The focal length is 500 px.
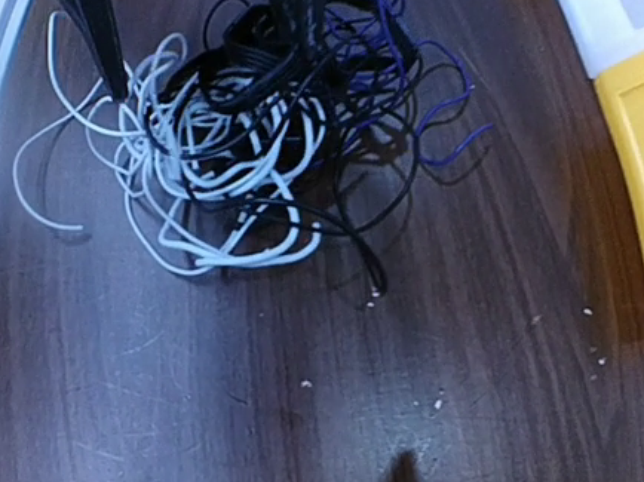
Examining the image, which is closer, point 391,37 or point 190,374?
point 190,374

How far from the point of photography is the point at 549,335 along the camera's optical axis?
185mm

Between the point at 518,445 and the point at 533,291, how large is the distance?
63 millimetres

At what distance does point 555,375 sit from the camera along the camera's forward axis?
0.180 meters

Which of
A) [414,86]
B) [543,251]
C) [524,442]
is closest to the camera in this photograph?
[524,442]

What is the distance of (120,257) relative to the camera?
0.200m

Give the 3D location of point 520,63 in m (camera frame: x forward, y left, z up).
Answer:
(0.232, -0.099, 0.092)

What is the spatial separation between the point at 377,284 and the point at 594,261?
3.78 inches

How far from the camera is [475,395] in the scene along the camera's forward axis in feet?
0.586

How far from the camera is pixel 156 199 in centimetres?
20.8

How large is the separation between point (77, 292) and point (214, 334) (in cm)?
6.4

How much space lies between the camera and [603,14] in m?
0.196

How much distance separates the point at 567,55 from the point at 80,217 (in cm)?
25.4

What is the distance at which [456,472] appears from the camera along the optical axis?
16.9 centimetres

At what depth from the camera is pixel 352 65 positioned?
0.688 feet

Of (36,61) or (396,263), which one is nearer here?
(396,263)

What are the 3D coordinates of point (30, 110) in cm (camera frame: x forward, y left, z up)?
(22.8, 15.3, 6.9)

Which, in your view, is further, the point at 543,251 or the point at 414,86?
the point at 414,86

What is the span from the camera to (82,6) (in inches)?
4.63

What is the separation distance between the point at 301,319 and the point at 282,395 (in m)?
0.030

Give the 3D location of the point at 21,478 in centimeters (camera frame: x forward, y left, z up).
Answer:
(16.8, 12.7, -9.6)

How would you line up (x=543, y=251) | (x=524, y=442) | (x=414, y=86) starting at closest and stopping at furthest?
(x=524, y=442) → (x=543, y=251) → (x=414, y=86)

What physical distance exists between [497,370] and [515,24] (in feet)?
0.597
